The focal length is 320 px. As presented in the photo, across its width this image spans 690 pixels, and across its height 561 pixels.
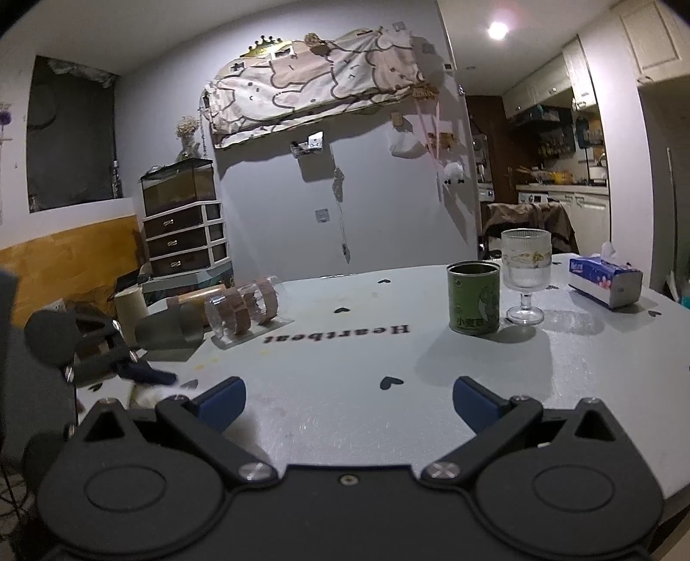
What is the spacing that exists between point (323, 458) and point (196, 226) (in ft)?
3.98

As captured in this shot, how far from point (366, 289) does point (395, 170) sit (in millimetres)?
803

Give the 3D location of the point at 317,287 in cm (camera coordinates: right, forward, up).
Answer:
(-7.8, 73.2, 2.8)

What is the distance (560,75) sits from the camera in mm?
1584

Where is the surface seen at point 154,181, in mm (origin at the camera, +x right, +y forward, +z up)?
(-894, 1185, 533)

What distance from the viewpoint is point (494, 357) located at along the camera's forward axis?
33.8cm

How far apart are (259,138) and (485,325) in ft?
4.19

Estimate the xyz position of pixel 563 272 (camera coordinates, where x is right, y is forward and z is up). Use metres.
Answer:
(0.448, 0.573, 0.057)

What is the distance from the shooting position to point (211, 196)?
4.284ft

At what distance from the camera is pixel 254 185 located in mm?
1329

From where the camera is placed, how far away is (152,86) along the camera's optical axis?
117.9 centimetres

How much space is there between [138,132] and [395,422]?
6.034ft

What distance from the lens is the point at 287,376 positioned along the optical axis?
14.57 inches

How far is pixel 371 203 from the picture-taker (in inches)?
51.65

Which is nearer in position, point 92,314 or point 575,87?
point 92,314

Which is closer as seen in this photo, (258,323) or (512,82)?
(258,323)

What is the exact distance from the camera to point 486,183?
121.96 inches

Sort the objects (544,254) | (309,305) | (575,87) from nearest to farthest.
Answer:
(544,254) < (309,305) < (575,87)

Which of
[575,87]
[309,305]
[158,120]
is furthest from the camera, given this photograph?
[575,87]

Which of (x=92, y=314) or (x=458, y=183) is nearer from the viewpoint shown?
(x=92, y=314)

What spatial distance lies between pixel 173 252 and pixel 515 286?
1.30 metres

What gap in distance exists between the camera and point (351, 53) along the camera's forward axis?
1.08m

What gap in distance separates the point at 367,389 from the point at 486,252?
119.7 centimetres
